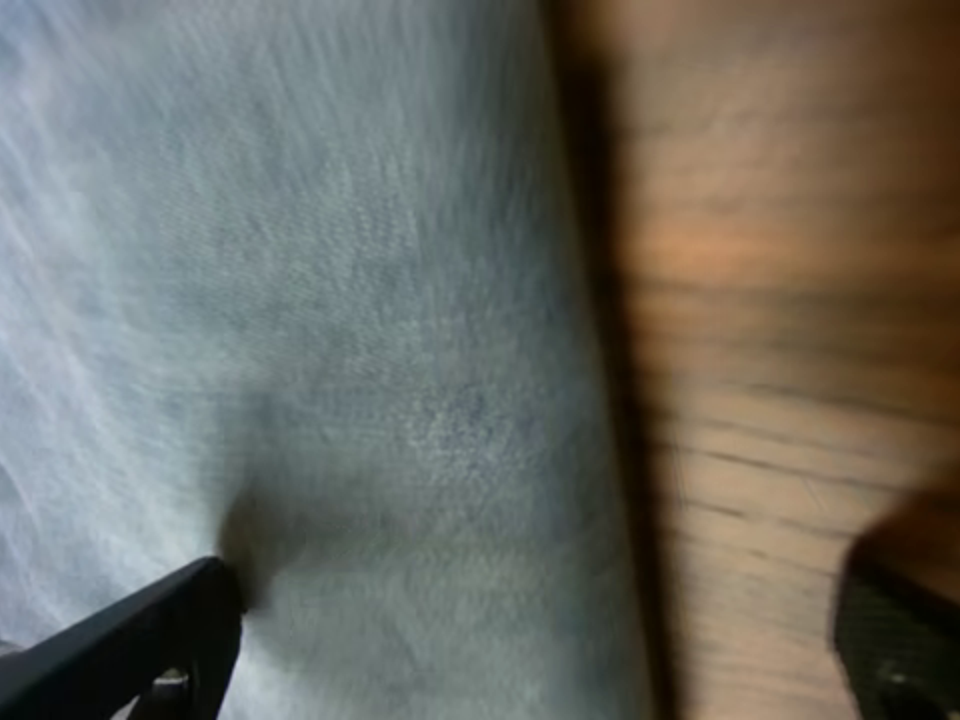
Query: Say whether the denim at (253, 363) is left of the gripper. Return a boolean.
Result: true
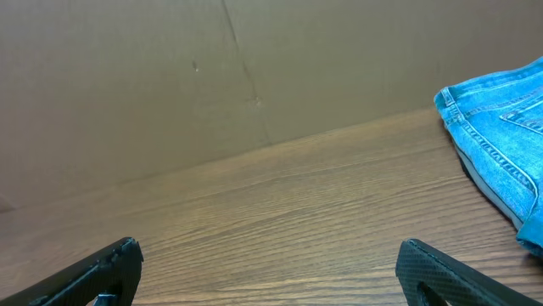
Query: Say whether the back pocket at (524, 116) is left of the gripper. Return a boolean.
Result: false
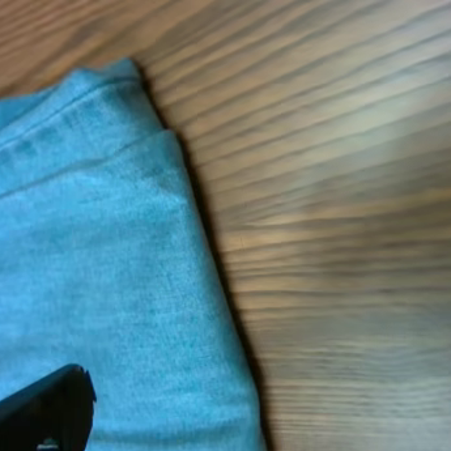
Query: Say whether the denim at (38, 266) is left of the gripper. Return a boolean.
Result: true
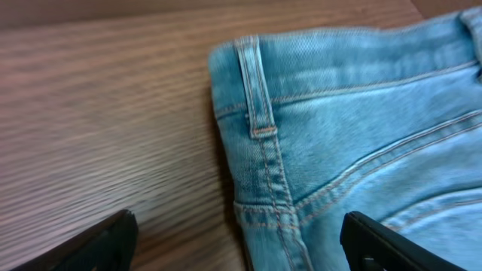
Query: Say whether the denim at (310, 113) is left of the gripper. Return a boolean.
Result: false
